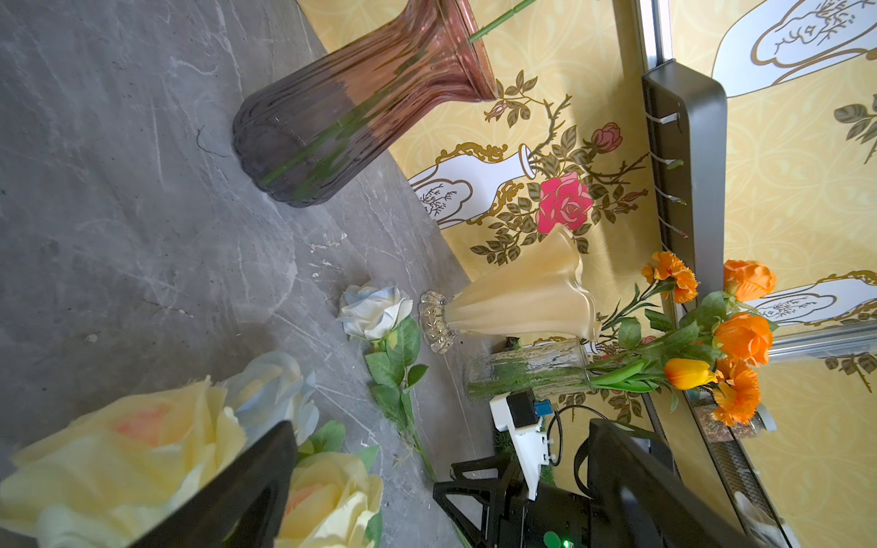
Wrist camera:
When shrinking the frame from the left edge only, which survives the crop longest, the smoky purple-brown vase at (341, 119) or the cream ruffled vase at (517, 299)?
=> the cream ruffled vase
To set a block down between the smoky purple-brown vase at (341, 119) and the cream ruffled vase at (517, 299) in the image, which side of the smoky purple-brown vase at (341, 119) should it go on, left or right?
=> right
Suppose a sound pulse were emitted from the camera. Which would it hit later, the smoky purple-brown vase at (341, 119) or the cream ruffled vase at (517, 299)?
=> the cream ruffled vase
